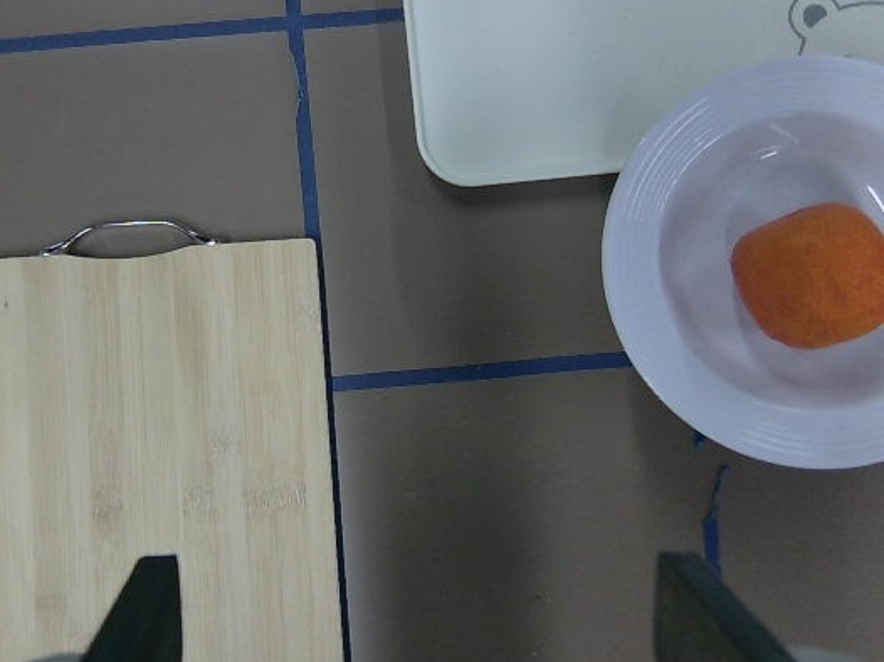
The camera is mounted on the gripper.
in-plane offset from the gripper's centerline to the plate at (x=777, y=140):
right by 24.3 cm, up by 11.5 cm
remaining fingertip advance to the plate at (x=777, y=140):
32.8 cm
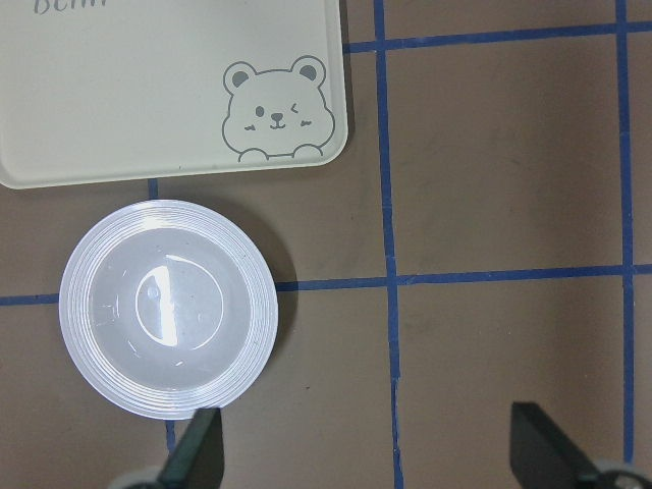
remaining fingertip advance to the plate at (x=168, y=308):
33.9 cm
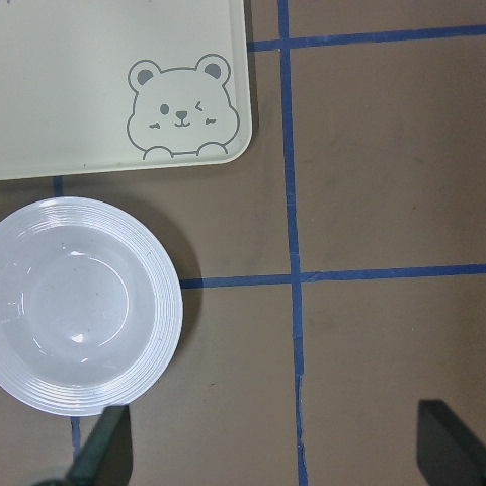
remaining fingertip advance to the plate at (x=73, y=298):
33.9 cm
